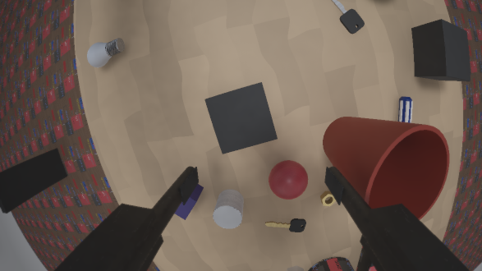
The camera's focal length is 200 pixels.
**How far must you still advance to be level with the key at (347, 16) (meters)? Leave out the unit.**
0.09

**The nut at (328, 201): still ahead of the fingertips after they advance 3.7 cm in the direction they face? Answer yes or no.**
yes

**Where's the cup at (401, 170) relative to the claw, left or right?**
right

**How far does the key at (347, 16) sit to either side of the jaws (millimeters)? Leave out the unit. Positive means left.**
-93

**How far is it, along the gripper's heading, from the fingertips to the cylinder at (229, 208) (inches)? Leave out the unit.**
2

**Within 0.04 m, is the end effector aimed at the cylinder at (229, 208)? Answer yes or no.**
no

